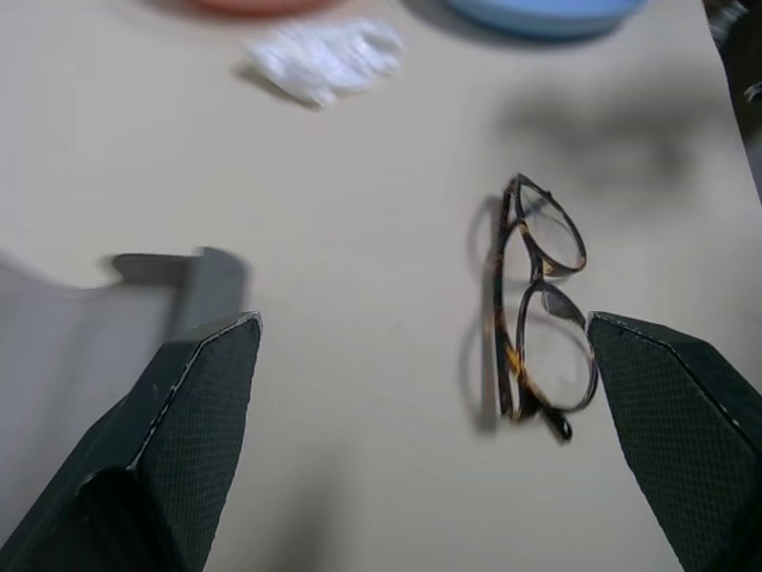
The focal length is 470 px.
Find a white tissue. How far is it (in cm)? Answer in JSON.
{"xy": [318, 62], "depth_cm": 30.3}
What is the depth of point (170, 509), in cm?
6.2
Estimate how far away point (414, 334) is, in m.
0.20
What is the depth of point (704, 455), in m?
0.07
